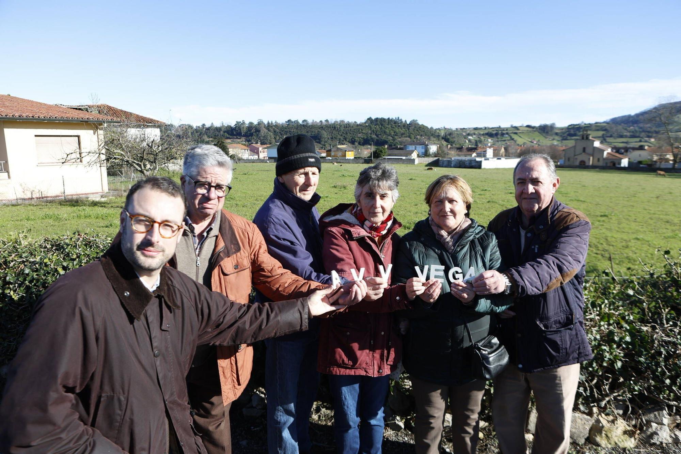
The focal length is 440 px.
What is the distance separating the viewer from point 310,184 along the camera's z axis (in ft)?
11.6

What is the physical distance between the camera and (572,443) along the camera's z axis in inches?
144

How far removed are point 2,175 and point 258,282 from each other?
81.3ft

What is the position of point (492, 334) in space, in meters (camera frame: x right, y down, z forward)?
(1.12, 0.79, 3.21)

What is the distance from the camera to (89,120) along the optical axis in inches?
942

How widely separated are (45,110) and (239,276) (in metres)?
27.1

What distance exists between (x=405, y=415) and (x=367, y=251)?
1.73 metres

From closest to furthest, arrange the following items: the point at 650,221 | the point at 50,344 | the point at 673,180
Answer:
1. the point at 50,344
2. the point at 650,221
3. the point at 673,180

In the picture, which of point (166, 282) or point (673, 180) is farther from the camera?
point (673, 180)

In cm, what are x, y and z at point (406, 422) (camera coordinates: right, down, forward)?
(60, 176, 394)

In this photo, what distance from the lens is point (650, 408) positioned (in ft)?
11.9

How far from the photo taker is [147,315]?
2.04 m

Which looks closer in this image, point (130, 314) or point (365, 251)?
point (130, 314)

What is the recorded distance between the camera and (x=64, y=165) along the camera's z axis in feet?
77.5

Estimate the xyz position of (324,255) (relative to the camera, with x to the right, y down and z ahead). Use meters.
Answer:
(-0.12, 0.21, 3.20)

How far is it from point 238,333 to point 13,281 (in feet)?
10.0

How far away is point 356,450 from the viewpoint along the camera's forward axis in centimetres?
320

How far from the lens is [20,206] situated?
2023 centimetres

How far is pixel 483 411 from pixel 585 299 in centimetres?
134

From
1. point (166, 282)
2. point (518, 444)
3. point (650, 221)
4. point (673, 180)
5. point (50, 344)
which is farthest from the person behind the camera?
point (673, 180)

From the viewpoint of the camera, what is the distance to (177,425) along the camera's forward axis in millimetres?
2166

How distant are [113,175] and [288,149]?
3779cm

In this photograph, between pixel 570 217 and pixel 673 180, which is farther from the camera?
pixel 673 180
